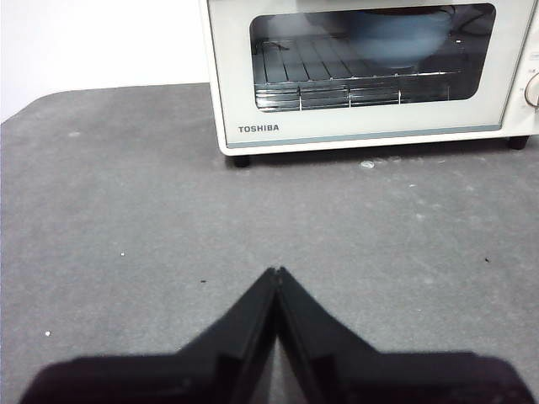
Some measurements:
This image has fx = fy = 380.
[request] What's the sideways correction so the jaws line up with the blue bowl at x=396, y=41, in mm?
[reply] 110 millimeters right to line up with the blue bowl at x=396, y=41.
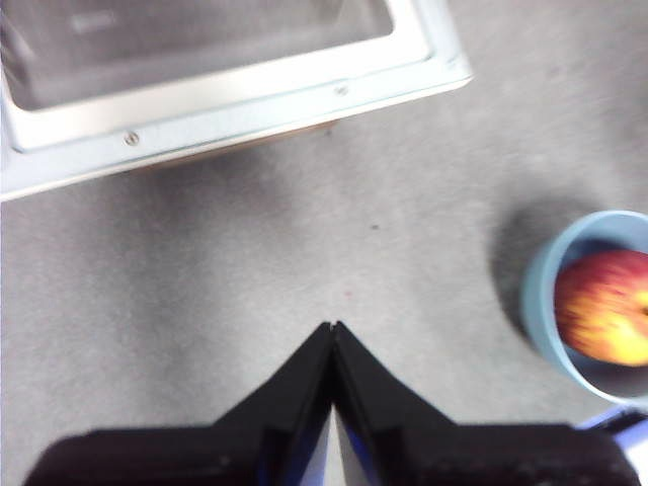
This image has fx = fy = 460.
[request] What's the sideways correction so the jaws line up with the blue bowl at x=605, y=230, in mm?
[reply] 184 millimeters right to line up with the blue bowl at x=605, y=230.
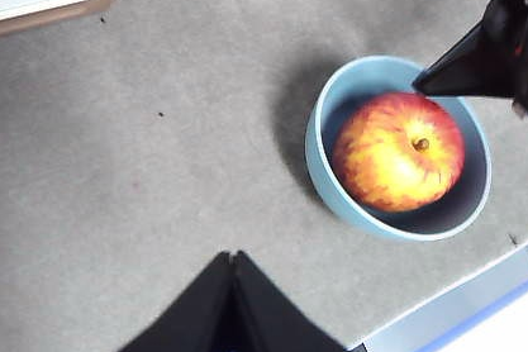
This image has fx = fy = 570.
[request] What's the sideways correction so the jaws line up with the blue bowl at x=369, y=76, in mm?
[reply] 87 millimeters right to line up with the blue bowl at x=369, y=76.
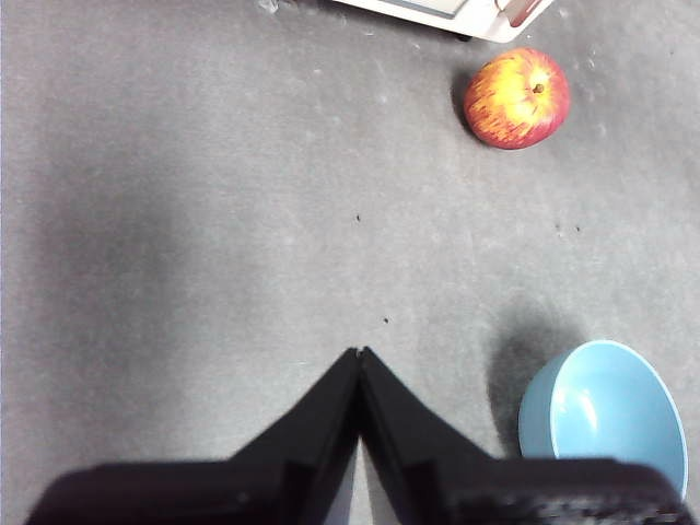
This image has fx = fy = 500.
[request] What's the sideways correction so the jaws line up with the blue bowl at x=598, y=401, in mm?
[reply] 176 millimeters right to line up with the blue bowl at x=598, y=401.
